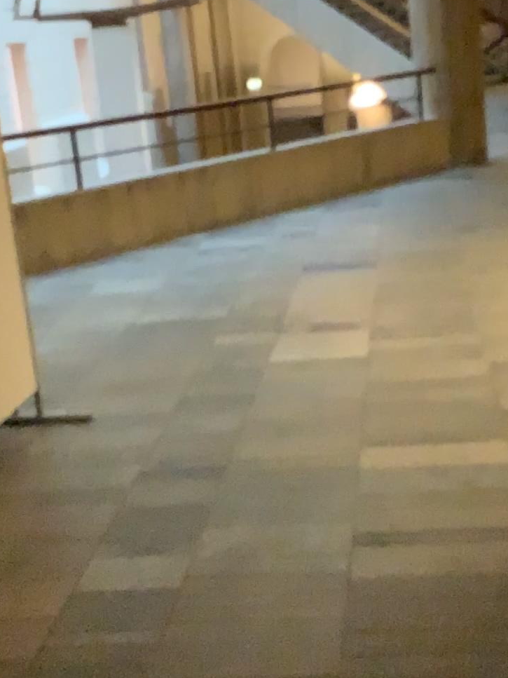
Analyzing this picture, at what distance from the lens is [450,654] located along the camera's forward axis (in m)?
2.66

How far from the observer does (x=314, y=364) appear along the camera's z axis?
16.1 ft

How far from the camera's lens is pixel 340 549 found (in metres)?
3.22

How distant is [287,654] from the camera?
2.73m

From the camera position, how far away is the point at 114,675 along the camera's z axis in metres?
2.72

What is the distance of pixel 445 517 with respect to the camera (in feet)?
10.9

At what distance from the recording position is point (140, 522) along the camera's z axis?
353 cm
